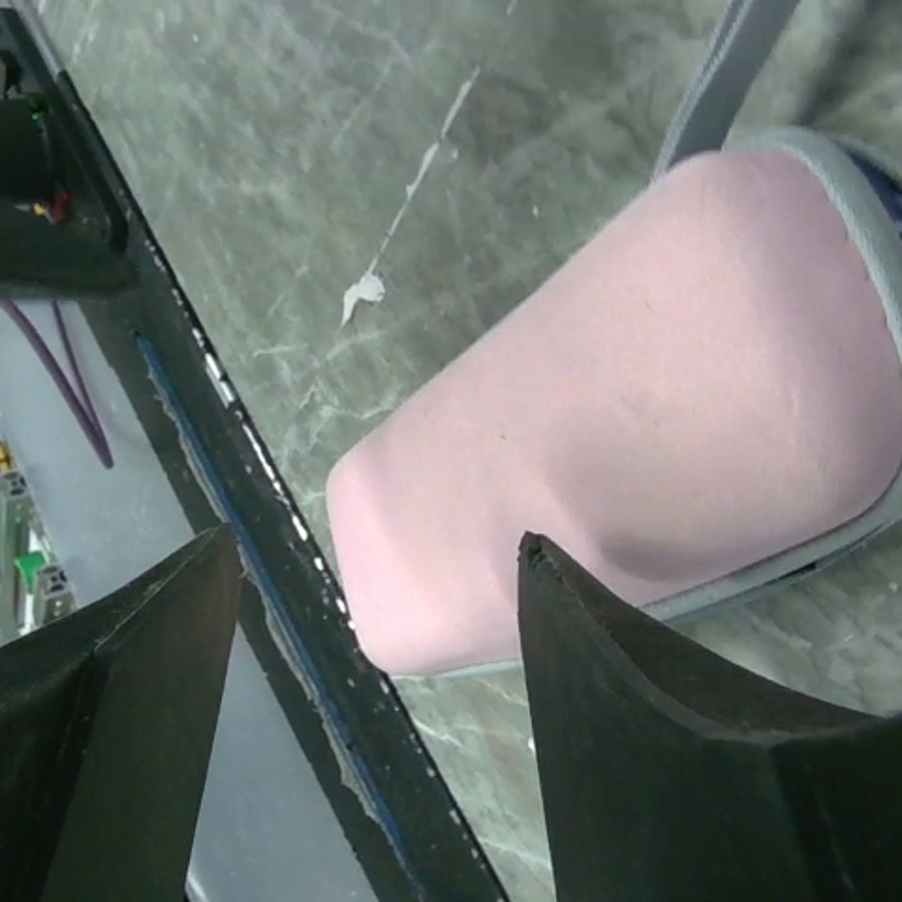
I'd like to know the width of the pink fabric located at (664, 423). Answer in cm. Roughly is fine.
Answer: roughly 7 cm
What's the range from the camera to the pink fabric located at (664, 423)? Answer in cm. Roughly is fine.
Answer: About 14 cm from the camera.
